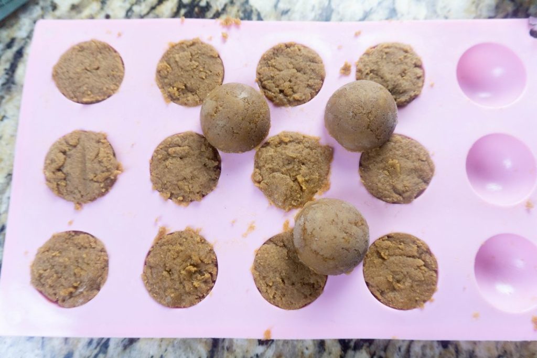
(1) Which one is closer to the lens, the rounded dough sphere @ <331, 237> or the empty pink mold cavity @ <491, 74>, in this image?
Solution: The rounded dough sphere.
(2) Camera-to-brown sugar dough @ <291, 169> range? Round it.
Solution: 10 inches.
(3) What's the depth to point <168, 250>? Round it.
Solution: 10 inches.
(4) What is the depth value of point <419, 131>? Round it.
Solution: 10 inches.
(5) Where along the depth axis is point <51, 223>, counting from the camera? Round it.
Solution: 10 inches.
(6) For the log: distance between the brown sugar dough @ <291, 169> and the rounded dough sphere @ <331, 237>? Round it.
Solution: 2 inches.
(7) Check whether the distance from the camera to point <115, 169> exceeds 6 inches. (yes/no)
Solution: Yes.
